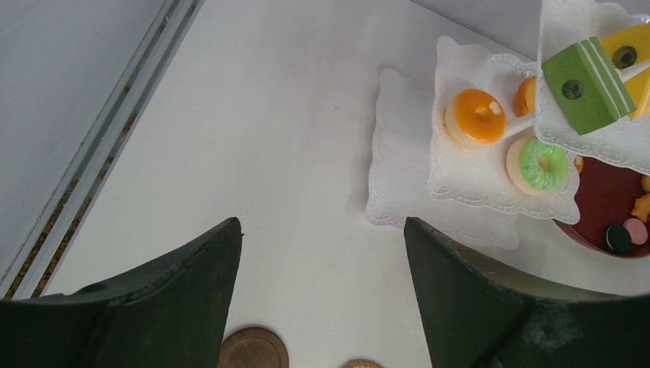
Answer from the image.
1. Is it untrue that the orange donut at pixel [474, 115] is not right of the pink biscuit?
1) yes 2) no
2) no
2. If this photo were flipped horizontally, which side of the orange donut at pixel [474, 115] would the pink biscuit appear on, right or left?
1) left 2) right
1) left
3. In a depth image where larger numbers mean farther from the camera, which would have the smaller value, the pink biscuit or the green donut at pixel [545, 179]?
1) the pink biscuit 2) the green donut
2) the green donut
